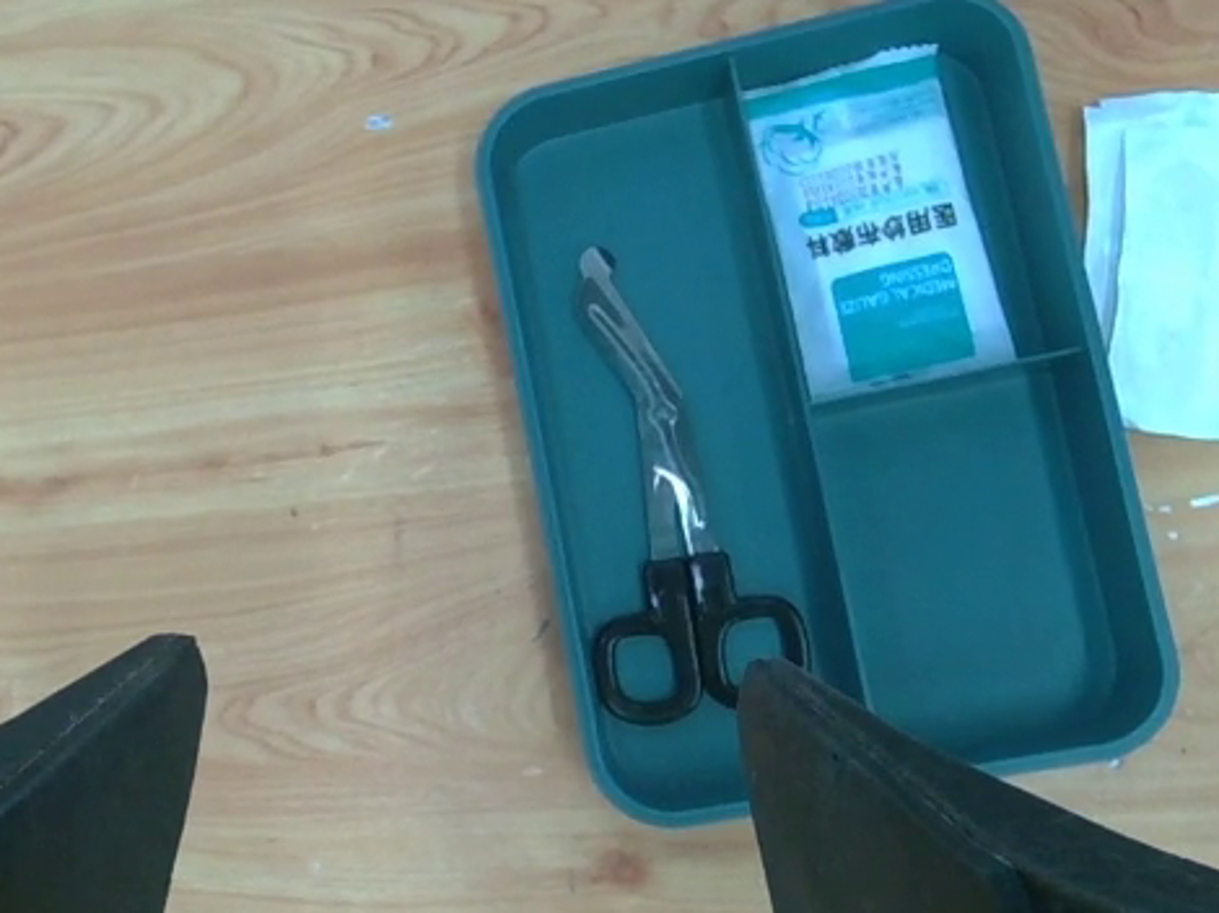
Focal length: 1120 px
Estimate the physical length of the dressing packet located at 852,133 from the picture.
3.8 inches
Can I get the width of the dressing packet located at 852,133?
2.2 inches
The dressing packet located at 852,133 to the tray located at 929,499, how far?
4.4 inches
